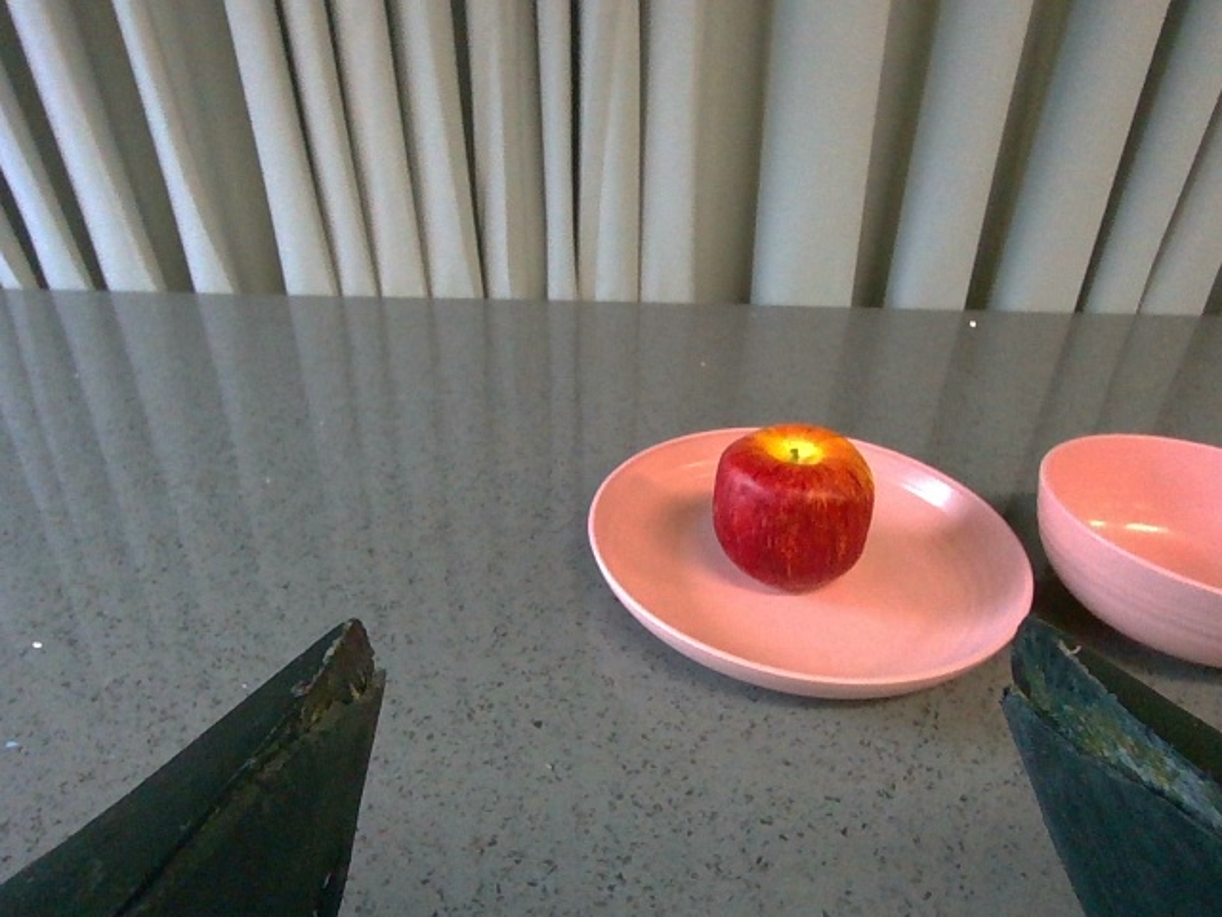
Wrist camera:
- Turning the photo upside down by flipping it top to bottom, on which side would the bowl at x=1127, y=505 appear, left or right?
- Right.
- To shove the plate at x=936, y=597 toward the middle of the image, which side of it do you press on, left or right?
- Right.
